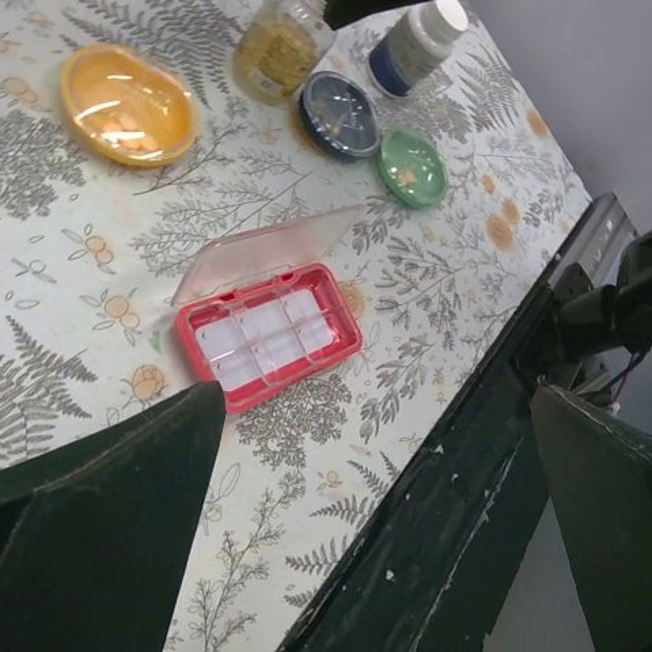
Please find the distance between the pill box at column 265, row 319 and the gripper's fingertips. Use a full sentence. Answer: Measured at the fingertips, my distance to the pill box at column 265, row 319 is 8 inches.
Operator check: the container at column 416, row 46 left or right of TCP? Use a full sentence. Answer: To reach the container at column 416, row 46, the hand has to go right.
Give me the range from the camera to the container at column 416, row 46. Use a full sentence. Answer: The camera sees the container at column 416, row 46 at a depth of 17 inches.
